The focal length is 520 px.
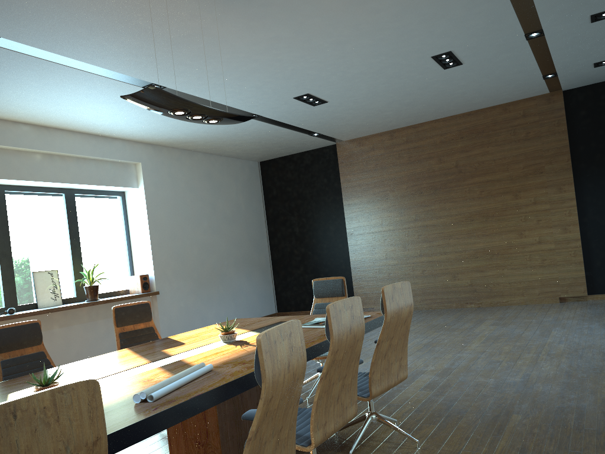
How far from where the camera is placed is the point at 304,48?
595 centimetres

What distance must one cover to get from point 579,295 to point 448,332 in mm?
3086

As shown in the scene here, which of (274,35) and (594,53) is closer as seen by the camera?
(274,35)

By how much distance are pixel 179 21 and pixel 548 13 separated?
3985mm

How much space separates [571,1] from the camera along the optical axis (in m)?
5.54

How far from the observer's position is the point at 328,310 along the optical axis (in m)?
2.66

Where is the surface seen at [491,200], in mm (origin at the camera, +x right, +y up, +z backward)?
(3544, 945, -9797)

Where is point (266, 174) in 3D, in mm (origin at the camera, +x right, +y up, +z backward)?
(-861, 1826, -12399)

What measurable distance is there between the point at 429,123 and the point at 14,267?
7724mm

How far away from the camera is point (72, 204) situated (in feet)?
28.1

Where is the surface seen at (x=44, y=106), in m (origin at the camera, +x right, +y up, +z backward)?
(-3.38, 1.89, -6.85)

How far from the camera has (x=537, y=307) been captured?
9076 mm

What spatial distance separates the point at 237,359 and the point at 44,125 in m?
6.08

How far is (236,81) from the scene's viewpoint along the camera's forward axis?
675cm

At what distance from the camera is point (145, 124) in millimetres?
8216

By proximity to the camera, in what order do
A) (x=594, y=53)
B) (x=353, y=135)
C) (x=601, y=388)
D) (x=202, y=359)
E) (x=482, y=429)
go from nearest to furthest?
(x=202, y=359)
(x=482, y=429)
(x=601, y=388)
(x=594, y=53)
(x=353, y=135)

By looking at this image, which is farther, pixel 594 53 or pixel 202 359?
pixel 594 53

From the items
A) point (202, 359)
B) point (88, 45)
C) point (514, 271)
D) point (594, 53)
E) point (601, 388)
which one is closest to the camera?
point (202, 359)

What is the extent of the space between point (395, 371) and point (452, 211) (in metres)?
7.05

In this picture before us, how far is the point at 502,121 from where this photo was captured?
31.6ft

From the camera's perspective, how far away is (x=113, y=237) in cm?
923

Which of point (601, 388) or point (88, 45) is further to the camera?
point (88, 45)

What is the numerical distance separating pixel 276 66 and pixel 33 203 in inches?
173
